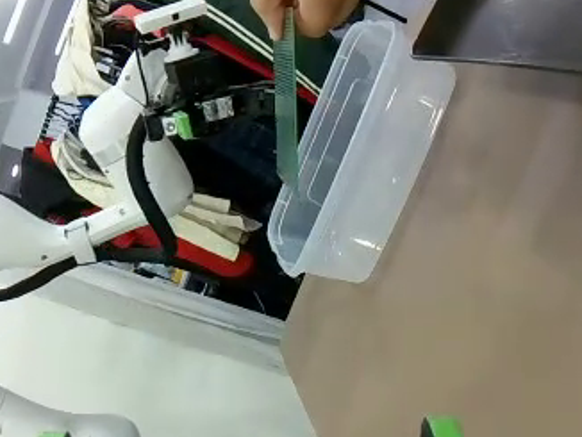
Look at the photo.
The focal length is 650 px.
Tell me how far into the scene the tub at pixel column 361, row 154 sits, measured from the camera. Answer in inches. I'd say 28.4 inches.
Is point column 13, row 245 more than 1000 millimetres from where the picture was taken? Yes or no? No
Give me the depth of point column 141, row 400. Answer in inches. Roughly 78.5 inches from the viewpoint.
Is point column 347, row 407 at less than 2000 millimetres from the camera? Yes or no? Yes
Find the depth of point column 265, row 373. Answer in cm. The camera is 206.1 centimetres from point column 265, row 373.
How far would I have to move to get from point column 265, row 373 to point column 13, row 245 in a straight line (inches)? I'd say 55.0 inches.
